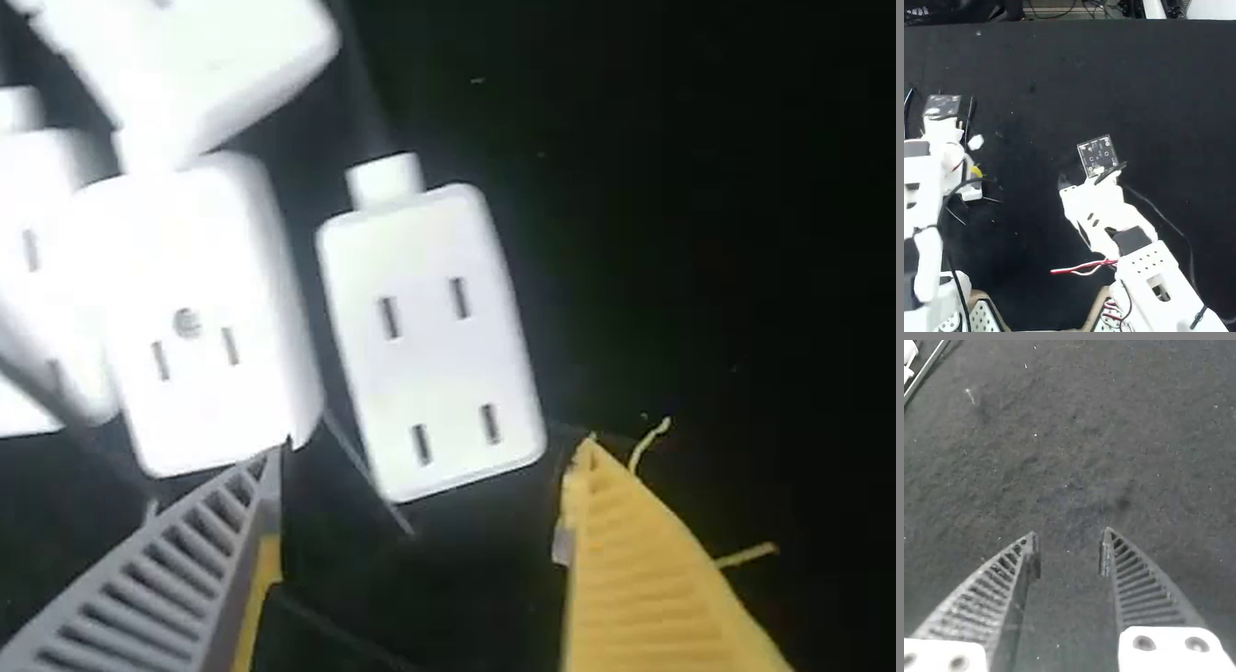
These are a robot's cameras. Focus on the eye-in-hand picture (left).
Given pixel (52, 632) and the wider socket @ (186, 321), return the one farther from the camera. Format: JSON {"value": "wider socket @ (186, 321)"}
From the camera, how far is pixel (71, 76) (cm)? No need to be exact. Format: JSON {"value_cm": 14}
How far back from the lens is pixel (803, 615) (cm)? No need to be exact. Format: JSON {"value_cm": 18}
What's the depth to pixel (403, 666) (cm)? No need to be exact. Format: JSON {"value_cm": 18}
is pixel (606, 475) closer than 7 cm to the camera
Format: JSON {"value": false}
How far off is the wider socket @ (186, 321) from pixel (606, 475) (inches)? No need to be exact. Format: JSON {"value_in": 3}
